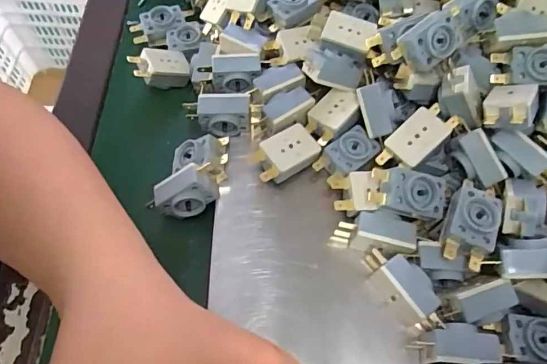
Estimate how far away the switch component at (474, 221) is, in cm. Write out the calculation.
Edge pixels: (472, 182), (449, 259)
Physical span ≈ 4.8 cm
Span in pixels = √((472 − 449)² + (259 − 182)²) = 80 px
Focal length ≈ 430 px
Distance from the camera = focal length × physical span / span in pixels = 430 × 4.8 / 80 = 25.8 cm
